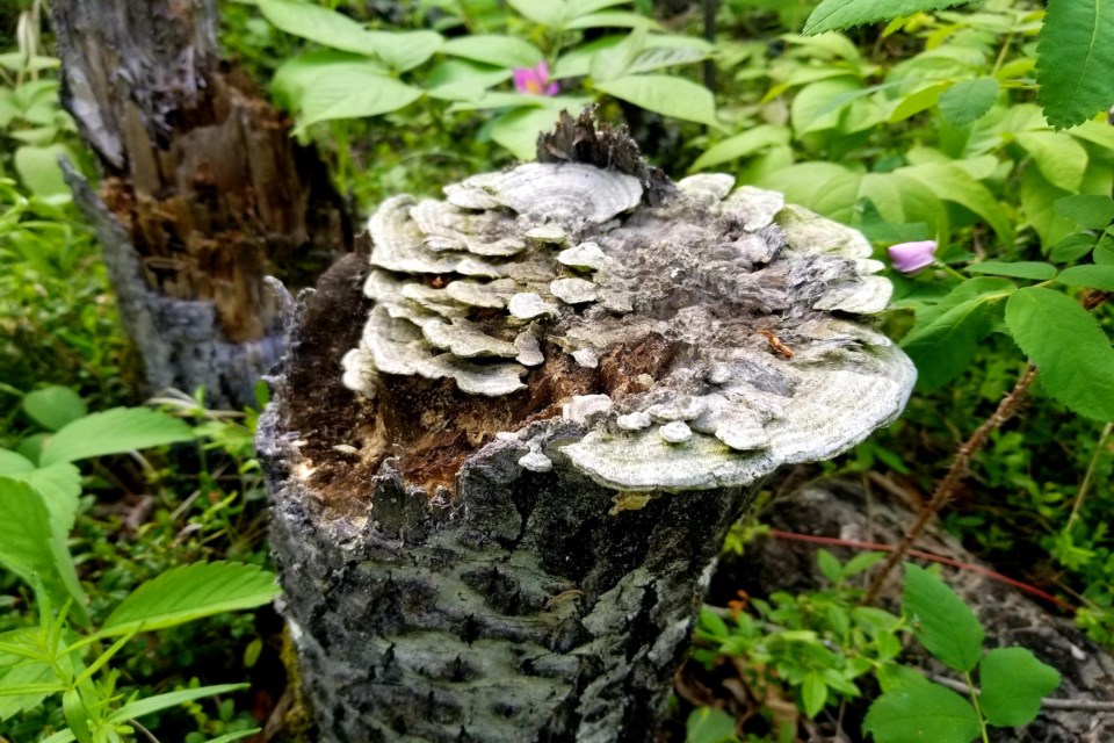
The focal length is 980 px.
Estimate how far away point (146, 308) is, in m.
0.565
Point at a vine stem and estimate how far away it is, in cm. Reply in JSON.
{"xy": [952, 480], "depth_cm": 43.1}
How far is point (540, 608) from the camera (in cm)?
31.8
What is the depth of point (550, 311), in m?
0.335
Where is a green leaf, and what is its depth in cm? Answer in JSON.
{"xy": [192, 597], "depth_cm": 35.0}
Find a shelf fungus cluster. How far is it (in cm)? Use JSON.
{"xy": [622, 291], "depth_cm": 34.8}
